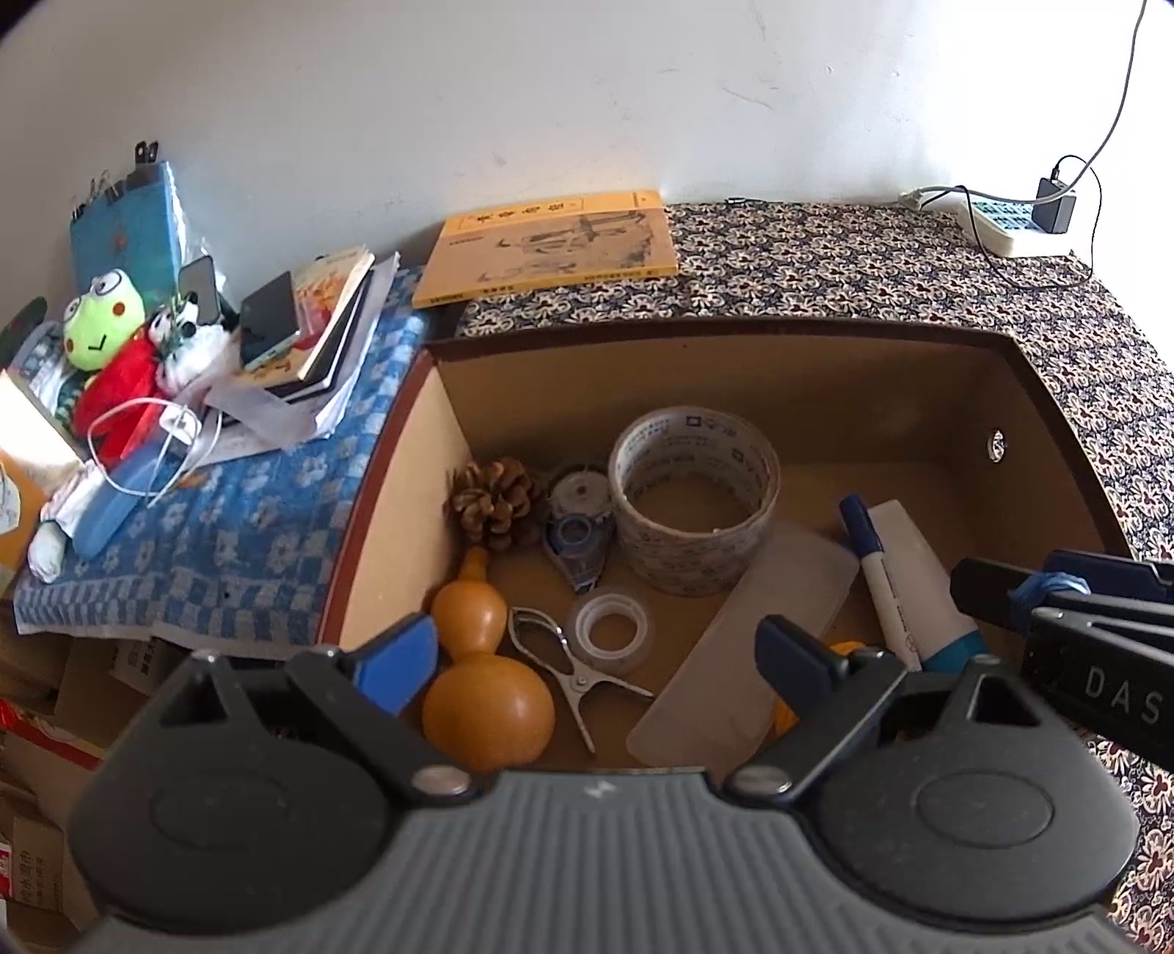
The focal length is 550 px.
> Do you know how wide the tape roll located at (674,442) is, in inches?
It's about 3.0 inches across.
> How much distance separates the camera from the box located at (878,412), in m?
That's 0.281 metres.
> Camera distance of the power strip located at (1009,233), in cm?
It's roughly 44.4 centimetres from the lens.
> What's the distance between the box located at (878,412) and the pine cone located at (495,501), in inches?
About 8.6 inches.
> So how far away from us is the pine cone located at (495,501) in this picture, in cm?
Maybe 28.6 centimetres.
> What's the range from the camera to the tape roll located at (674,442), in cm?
It's roughly 29.5 centimetres from the lens.
